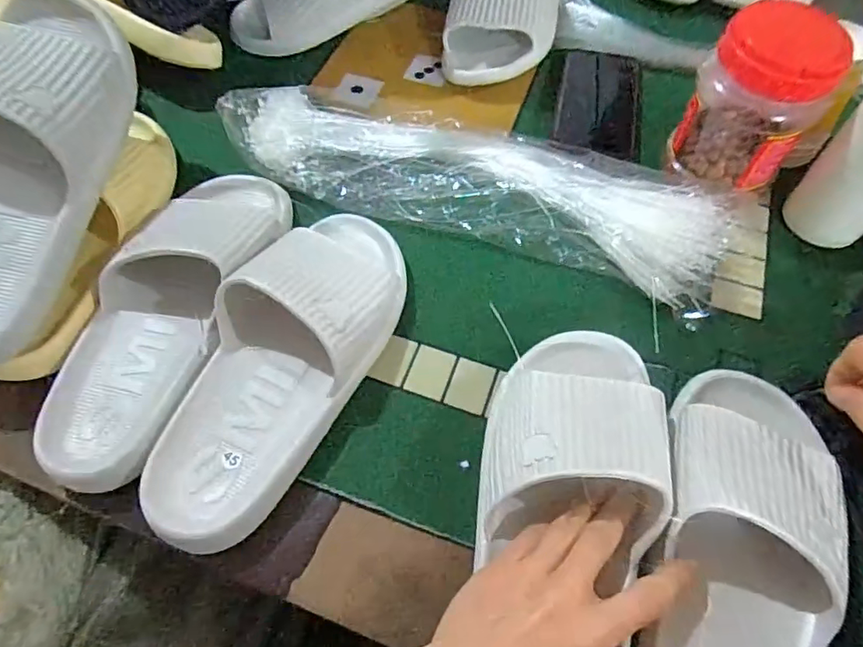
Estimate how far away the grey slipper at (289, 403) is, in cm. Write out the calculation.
Edges: (368, 218), (155, 535)
Physical span parallel to the image plane ≈ 26.1 cm
Span in pixels = √((368 − 155)² + (535 − 218)²) = 382 px
Focal length ≈ 550 px
Depth = focal length × physical span ÷ span in pixels = 550 × 26.1 ÷ 382 = 37.6 cm
